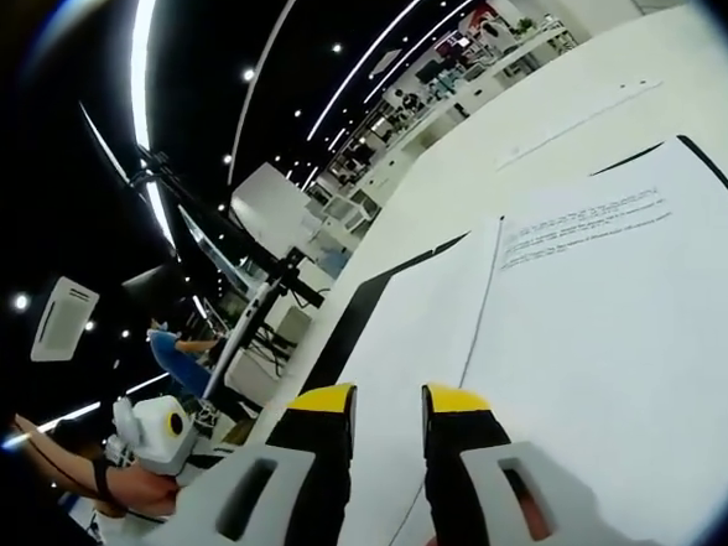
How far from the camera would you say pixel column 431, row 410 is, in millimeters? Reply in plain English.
It's roughly 85 millimeters from the lens.
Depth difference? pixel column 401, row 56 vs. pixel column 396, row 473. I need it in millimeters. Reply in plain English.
Close to 4265 millimeters.
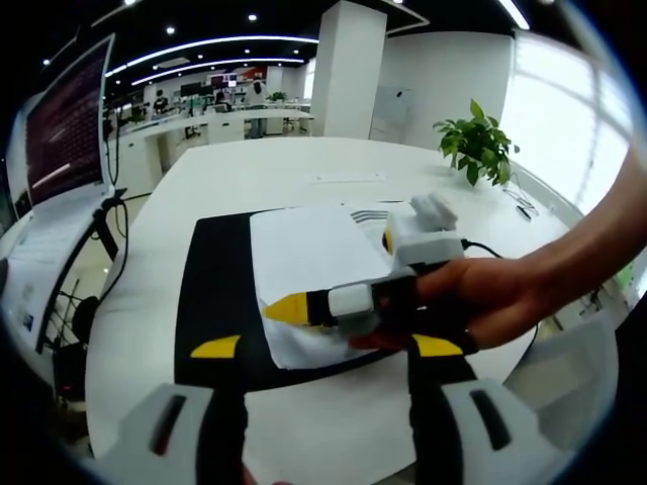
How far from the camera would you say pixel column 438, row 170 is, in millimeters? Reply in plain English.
It's roughly 864 millimeters from the lens.
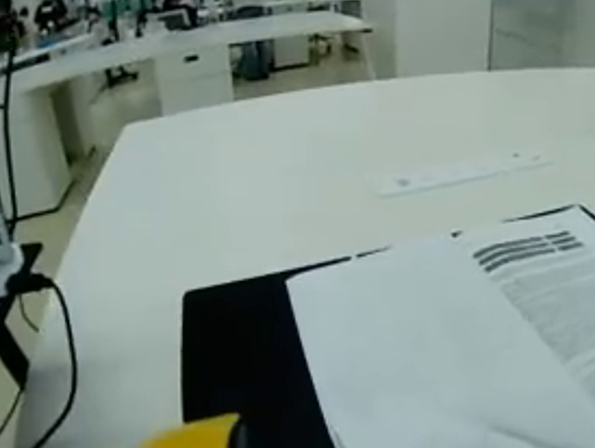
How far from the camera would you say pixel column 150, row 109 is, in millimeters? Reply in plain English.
It's roughly 4116 millimeters from the lens.
